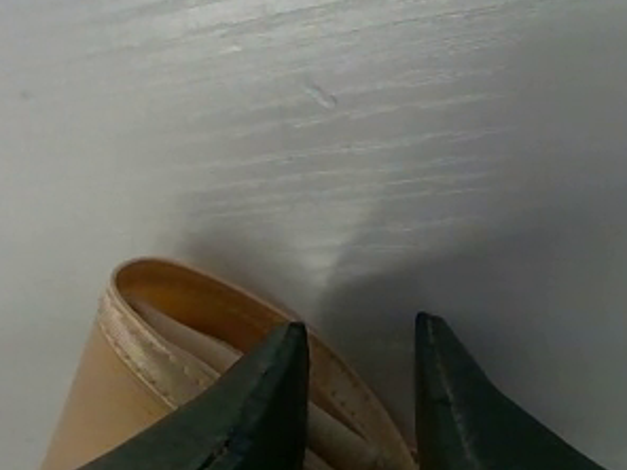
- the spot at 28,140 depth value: 0.170 meters
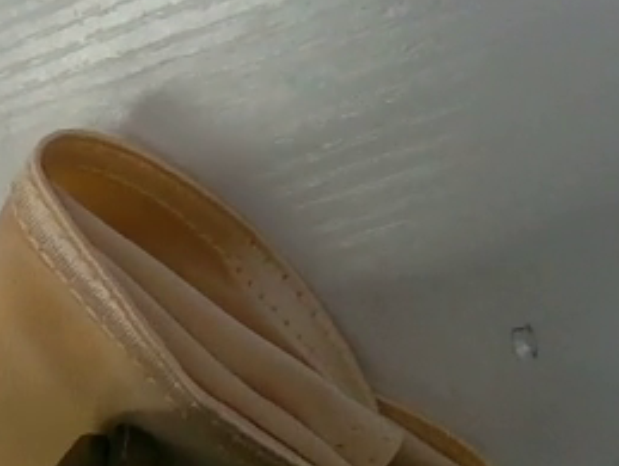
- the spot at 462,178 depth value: 0.127 meters
